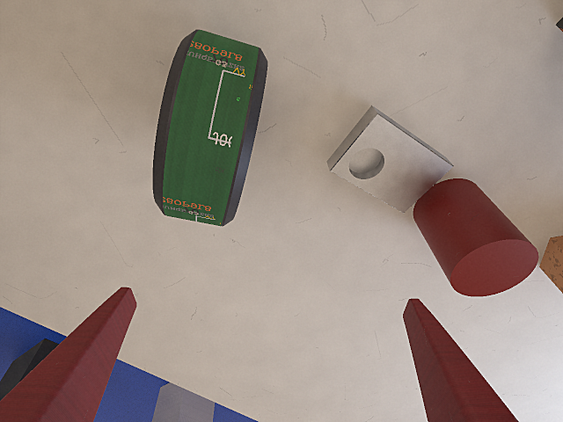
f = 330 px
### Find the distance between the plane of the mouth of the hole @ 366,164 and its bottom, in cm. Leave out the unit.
0.8

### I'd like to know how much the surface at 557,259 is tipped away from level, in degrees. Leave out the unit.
90

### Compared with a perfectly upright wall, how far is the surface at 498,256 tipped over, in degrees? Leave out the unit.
90

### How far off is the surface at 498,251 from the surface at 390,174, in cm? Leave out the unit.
7.5

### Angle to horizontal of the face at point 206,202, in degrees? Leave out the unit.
13

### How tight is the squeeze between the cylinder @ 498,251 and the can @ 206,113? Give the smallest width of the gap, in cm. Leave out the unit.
13.1

